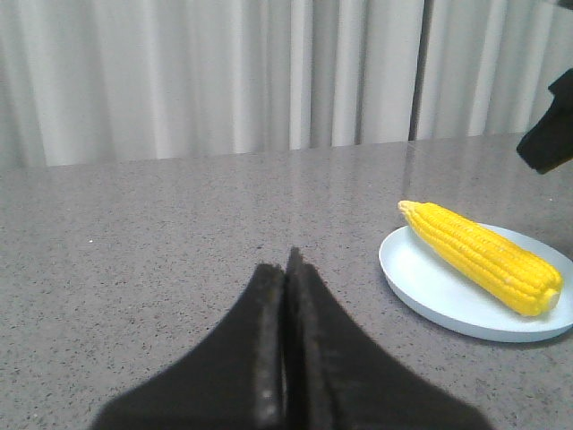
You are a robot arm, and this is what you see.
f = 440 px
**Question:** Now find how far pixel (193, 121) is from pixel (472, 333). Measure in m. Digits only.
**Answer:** 0.579

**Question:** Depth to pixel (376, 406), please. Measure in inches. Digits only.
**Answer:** 2.4

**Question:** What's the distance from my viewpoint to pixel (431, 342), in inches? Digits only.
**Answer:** 13.7

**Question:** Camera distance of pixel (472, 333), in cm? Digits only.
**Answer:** 35.1

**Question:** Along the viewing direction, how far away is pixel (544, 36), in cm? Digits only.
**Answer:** 85.5

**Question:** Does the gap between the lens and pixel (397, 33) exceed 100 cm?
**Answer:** no

